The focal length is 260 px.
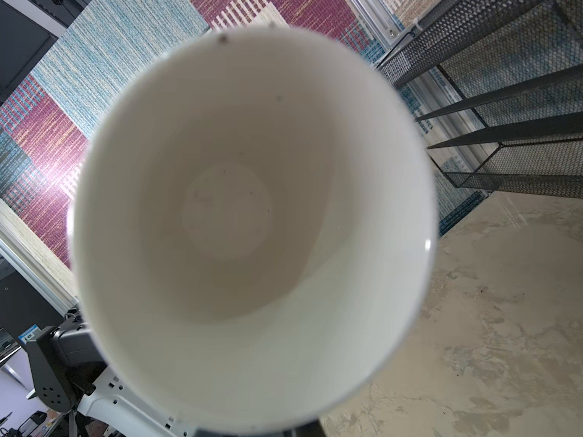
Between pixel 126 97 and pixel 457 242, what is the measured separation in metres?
0.690

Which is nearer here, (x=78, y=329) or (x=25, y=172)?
(x=78, y=329)

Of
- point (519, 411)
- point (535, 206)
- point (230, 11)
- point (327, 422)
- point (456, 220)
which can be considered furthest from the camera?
point (456, 220)

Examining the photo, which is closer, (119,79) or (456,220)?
(119,79)

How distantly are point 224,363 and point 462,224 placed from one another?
2.325ft

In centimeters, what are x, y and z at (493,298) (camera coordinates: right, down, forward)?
(32.0, 12.0, 46.1)

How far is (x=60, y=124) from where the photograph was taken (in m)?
0.568

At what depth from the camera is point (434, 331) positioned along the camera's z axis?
48.3 centimetres

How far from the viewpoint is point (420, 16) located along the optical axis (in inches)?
20.56

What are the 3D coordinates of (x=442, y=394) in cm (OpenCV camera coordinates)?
(21.0, 23.4, 39.7)

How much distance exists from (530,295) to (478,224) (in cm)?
21.2

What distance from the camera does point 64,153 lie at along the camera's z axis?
1.900 feet

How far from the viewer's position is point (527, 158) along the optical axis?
567 mm

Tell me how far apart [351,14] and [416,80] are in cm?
21.2

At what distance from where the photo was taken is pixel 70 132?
0.574m

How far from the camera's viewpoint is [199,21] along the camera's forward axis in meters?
0.581

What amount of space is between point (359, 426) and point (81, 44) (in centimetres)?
93.2

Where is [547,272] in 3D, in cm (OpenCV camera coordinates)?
(37.7, 7.6, 44.0)

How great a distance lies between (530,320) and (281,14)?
707 mm

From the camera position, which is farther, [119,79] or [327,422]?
[119,79]

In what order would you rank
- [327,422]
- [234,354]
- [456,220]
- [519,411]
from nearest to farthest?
[234,354]
[519,411]
[327,422]
[456,220]

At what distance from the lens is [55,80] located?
0.552 metres

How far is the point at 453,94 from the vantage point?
612 mm
